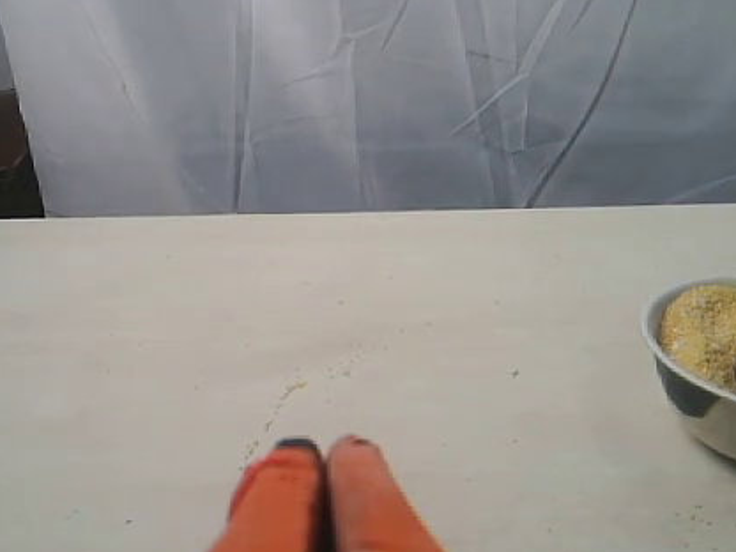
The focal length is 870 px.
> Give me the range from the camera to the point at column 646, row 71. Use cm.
82.5 centimeters
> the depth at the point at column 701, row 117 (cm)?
84.2 centimeters
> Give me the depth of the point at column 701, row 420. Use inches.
16.8 inches
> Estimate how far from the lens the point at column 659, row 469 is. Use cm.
43.8 centimeters
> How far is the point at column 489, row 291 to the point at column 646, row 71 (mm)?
342 millimeters
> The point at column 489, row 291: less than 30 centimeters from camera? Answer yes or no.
no
